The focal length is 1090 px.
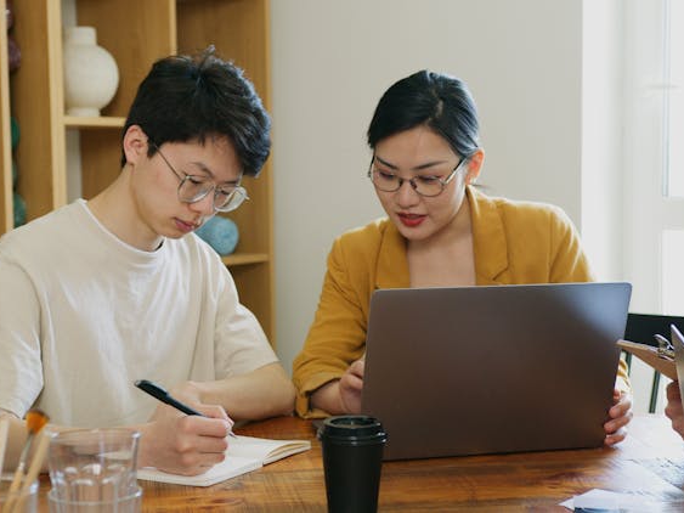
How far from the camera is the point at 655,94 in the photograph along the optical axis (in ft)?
10.5

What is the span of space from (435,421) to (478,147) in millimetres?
744

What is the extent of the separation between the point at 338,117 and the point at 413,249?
1.26 metres

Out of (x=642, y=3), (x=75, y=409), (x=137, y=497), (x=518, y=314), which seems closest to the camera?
(x=137, y=497)

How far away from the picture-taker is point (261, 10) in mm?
3369

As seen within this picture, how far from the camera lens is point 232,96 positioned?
5.96 ft

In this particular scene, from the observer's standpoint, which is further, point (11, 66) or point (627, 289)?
point (11, 66)

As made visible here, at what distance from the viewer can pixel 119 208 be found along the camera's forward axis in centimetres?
188

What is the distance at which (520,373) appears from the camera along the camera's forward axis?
5.00 feet

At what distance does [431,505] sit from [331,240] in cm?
214

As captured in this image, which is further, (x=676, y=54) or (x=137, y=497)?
(x=676, y=54)

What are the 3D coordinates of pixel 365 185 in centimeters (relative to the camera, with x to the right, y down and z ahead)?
(7, -22, 336)

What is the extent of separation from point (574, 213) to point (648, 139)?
38 cm

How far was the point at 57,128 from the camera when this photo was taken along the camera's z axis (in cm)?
274

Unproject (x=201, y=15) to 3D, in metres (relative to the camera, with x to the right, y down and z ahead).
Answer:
(-0.45, -0.77, 3.49)

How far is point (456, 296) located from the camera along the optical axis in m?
1.44

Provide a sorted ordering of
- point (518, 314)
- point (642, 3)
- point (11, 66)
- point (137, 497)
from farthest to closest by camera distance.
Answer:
point (642, 3), point (11, 66), point (518, 314), point (137, 497)

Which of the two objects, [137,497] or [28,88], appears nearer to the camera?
[137,497]

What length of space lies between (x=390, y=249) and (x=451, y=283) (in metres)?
0.14

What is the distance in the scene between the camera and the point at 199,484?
1401 mm

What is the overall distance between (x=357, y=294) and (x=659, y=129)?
1.47 m

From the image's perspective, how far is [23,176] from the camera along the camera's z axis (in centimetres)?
279

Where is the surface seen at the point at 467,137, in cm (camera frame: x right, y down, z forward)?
(24, -22, 206)
